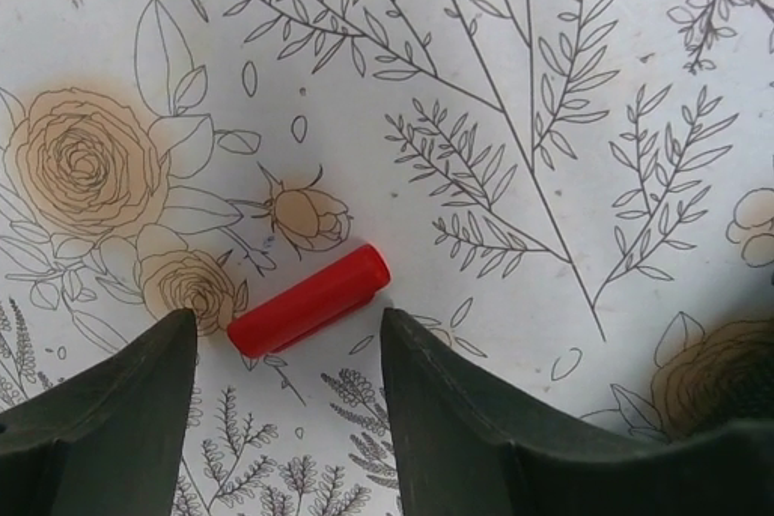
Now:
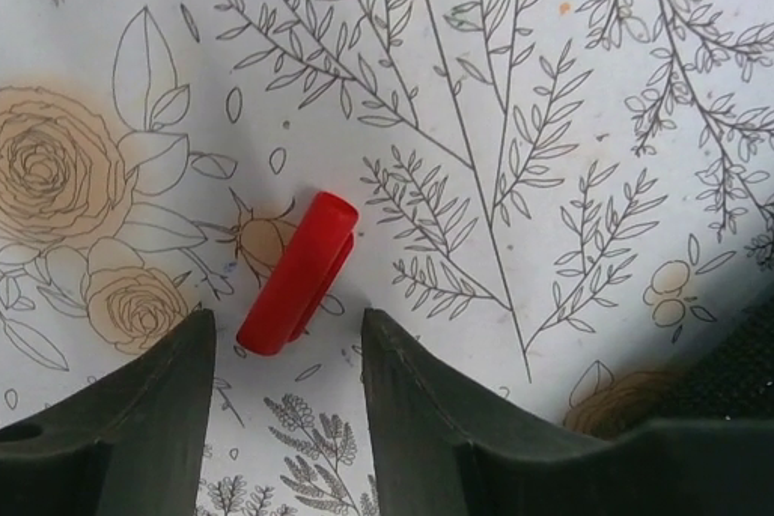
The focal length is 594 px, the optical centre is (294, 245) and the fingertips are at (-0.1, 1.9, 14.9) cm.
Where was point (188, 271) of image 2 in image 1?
[230, 250]
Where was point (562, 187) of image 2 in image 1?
[608, 119]
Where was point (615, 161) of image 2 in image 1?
[666, 83]
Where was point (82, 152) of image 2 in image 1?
[117, 144]
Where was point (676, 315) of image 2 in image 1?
[772, 252]
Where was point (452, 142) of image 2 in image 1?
[476, 86]
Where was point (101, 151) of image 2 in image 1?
[134, 140]
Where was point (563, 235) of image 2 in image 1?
[618, 173]
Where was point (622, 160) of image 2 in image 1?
[675, 80]
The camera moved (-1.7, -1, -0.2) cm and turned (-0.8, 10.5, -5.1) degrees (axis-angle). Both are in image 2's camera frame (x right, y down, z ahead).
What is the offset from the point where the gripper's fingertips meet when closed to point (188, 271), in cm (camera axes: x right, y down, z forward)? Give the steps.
Match in image 1: (230, 250)
Lens distortion: small
Corrected for the turn = (230, 250) rotated by (0.8, -10.5, 5.1) degrees = (117, 231)
Shift in x = 117 - 188 = -71 px
Pixels from centre = 117 - 294 = -177 px
Depth = (focal length * move right - pixels from centre * move ahead) / shift = (594 * (-1.7) - (-177) * (-0.2)) / (-71) = (-1009.8 - 35.4) / (-71) = -1045.2 / (-71) = 14.7 cm
Right of the camera = (x - centre x) * depth / focal length = (188 - 294) * 14.7 / 594 = -2.6 cm
Down from the camera = (y - centre y) * depth / focal length = (271 - 245) * 14.7 / 594 = 0.6 cm
Offset = (right, down, depth) - fingertips = (-2.6, 0.6, 14.7) - (-0.1, 1.9, 14.9) = (-2.5, -1.3, -0.2) cm
Would closing now pinch that exact spot? maybe
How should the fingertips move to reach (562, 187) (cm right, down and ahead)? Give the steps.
Match in image 1: (608, 119)
Lens distortion: small
Corrected for the turn = (608, 119) rotated by (0.8, -10.5, 5.1) degrees = (490, 142)
Shift in x = 490 - 562 = -72 px
Pixels from centre = 490 - 294 = 196 px
Depth = (focal length * move right - pixels from centre * move ahead) / shift = (594 * (-1.7) - 196 * (-0.2)) / (-72) = (-1009.8 - (-39.2)) / (-72) = -970.6 / (-72) = 13.5 cm
Right of the camera = (x - centre x) * depth / focal length = (562 - 294) * 13.5 / 594 = 6.1 cm
Down from the camera = (y - centre y) * depth / focal length = (187 - 245) * 13.5 / 594 = -1.3 cm
Offset = (right, down, depth) - fingertips = (6.1, -1.3, 13.5) - (-0.1, 1.9, 14.9) = (6.2, -3.2, -1.4) cm
Would closing now pinch that exact spot? no
